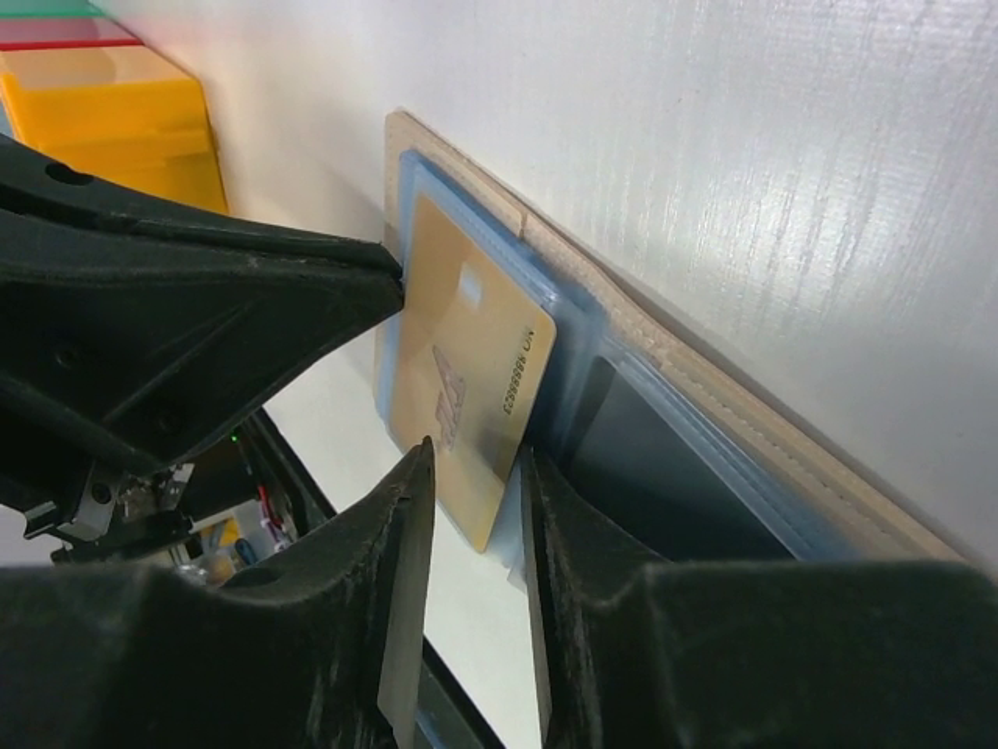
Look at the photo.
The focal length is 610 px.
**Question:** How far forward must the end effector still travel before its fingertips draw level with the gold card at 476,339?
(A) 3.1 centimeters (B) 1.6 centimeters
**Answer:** B

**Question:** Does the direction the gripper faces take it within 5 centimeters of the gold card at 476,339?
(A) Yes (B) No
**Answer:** A

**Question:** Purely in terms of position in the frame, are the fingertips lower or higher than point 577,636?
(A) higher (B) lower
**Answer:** A

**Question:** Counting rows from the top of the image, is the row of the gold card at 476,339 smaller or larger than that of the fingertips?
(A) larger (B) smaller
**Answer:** B

